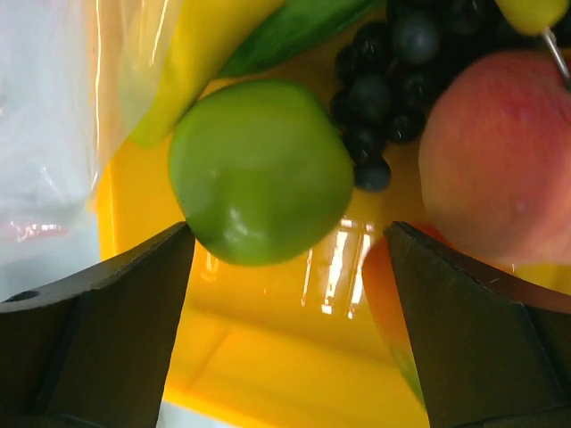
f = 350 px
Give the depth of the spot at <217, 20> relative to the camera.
0.110 m.
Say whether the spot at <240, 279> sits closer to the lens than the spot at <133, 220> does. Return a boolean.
False
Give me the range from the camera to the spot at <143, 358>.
0.099 m.
